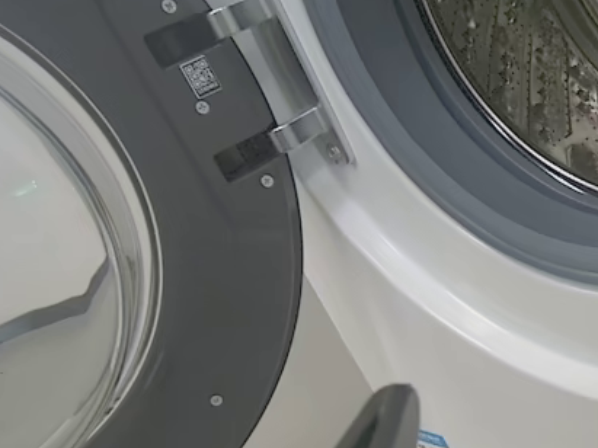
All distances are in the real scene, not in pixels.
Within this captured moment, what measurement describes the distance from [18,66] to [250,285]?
16.8 cm

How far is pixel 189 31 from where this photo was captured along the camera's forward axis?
0.441 metres

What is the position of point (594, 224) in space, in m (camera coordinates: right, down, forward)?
(0.167, -0.001, 0.394)

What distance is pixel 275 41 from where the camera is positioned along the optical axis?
458mm

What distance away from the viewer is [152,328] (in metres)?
0.462

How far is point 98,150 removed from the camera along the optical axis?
1.396 ft

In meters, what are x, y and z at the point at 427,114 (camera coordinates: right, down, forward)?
(0.075, -0.066, 0.442)

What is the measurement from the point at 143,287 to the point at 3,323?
76 millimetres

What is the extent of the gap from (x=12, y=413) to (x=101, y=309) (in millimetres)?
84

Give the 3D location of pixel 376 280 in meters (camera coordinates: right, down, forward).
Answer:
(0.052, 0.040, 0.515)

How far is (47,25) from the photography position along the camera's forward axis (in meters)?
0.412

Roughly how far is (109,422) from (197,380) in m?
0.053

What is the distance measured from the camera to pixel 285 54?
18.23 inches

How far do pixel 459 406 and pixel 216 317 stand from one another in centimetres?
19.7

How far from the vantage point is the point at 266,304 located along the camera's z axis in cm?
48.8

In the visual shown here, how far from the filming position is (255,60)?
0.457 metres

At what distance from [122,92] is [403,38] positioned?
0.156 m

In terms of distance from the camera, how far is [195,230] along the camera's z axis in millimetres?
457
